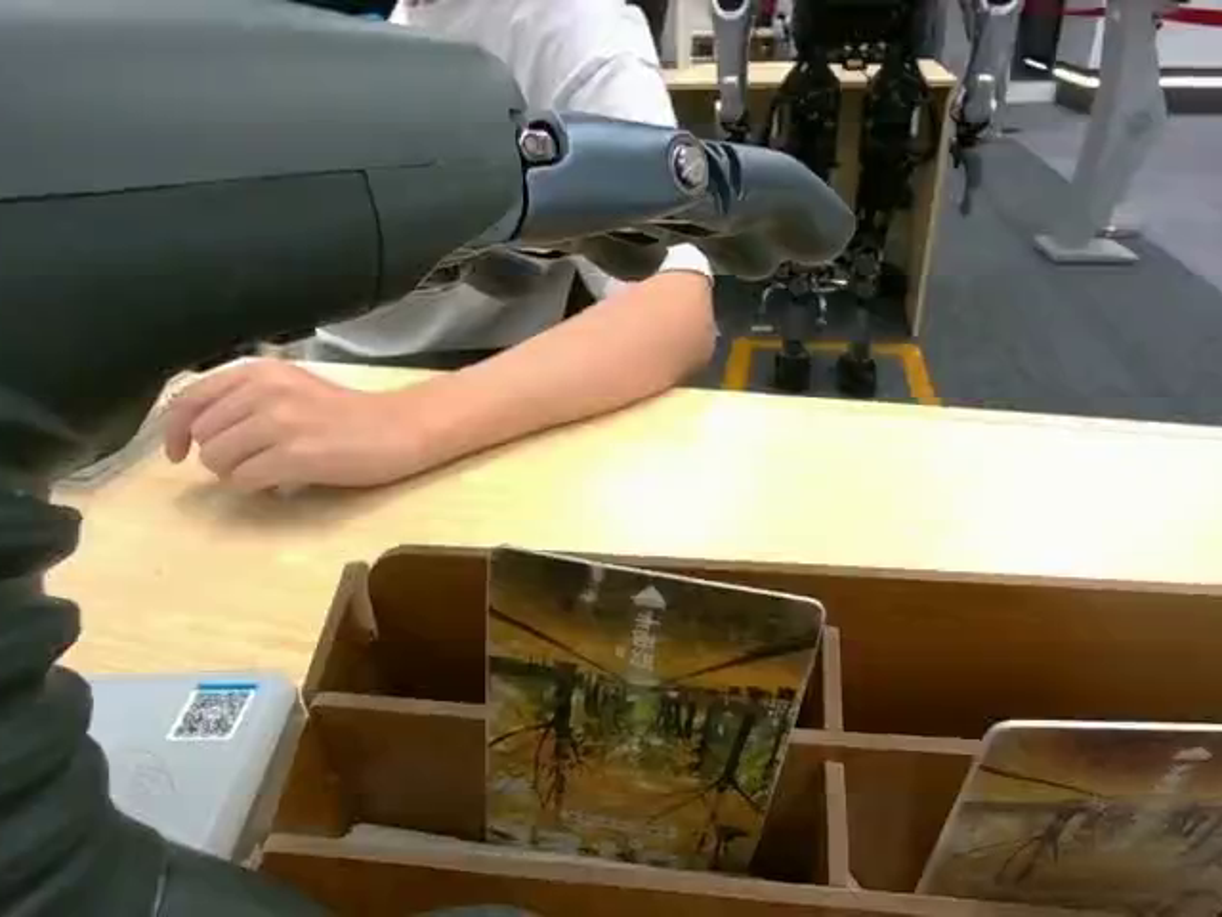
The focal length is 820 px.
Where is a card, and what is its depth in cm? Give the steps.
Position in the image: (646, 707)
Endpoints: (484, 690), (787, 744)
Size in the image = sqrt((787 - 484)^2 + (744 - 690)^2) = 308 px
Actual size: about 5.4 cm
Depth = focal length * actual size / size in the image = 820 * 5.4 / 308 = 14.4 cm
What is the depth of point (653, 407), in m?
0.528
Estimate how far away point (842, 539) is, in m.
0.390
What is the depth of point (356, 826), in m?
0.169
